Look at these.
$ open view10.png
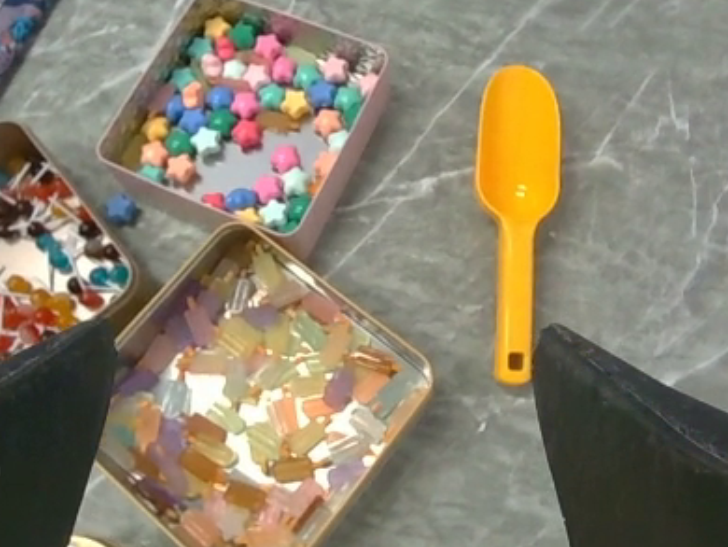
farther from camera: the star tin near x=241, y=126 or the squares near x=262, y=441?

It's the star tin.

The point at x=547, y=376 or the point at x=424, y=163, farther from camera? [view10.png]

That would be the point at x=424, y=163.

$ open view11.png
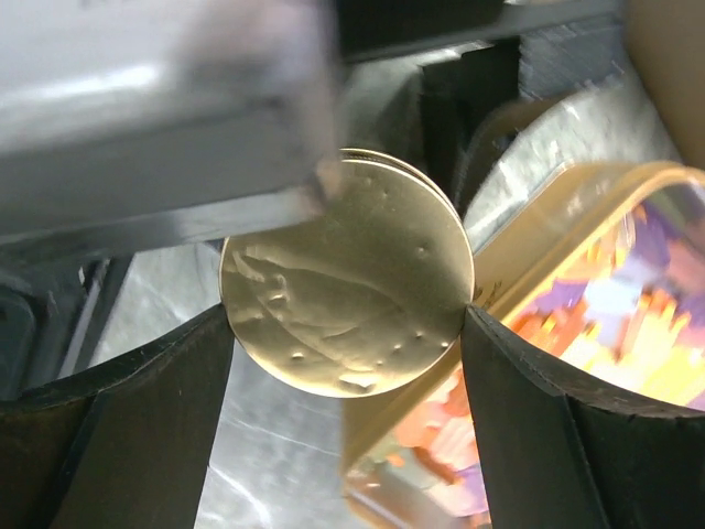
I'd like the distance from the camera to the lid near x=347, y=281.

136 mm from the camera.

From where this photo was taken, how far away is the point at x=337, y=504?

249 mm.

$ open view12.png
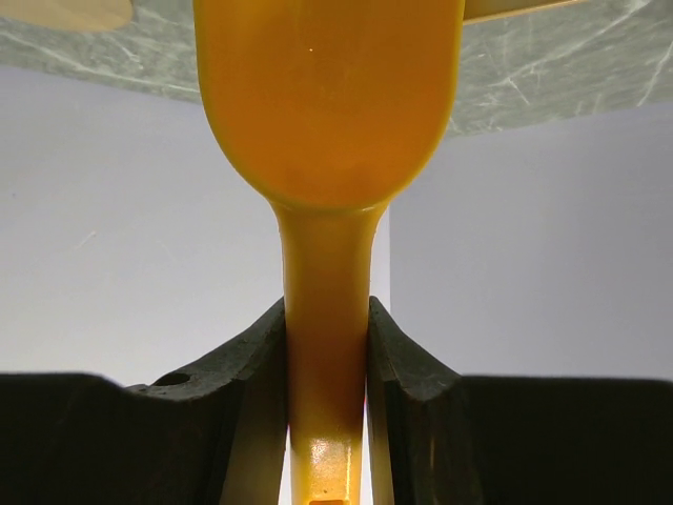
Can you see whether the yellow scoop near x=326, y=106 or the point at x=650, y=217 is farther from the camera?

That's the point at x=650, y=217.

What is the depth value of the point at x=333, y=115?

The depth is 89 mm.

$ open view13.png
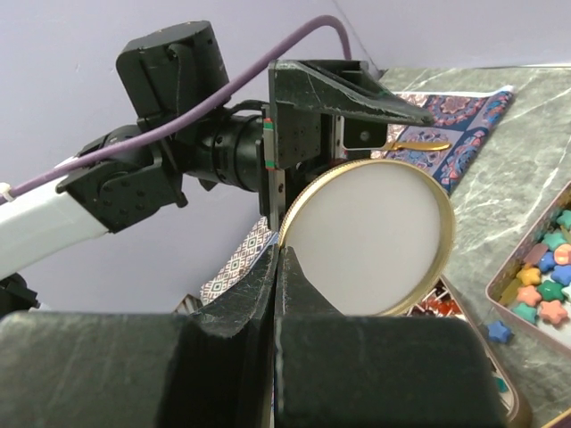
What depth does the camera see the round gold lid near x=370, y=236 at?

It's 162 mm away.

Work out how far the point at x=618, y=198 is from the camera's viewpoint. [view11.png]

Estimated at 147 mm.

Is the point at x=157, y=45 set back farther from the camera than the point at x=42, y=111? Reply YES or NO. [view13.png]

NO

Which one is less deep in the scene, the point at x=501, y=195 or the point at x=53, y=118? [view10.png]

I'd say the point at x=501, y=195.

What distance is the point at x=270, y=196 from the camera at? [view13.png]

Its depth is about 225 mm.

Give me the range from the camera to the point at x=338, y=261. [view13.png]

The point at x=338, y=261 sits about 160 mm away.

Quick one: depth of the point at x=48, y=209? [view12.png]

The camera is 384 mm from the point at x=48, y=209.

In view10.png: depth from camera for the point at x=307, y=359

Around 517 mm.

